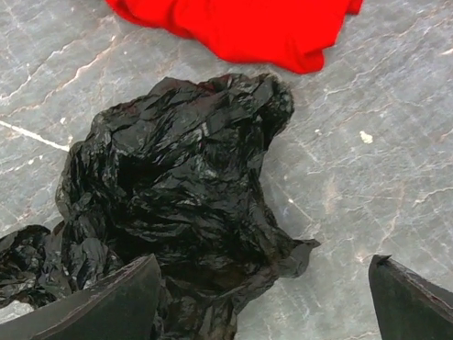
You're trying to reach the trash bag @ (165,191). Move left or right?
Left
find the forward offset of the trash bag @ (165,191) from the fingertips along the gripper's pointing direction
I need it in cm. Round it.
6 centimetres
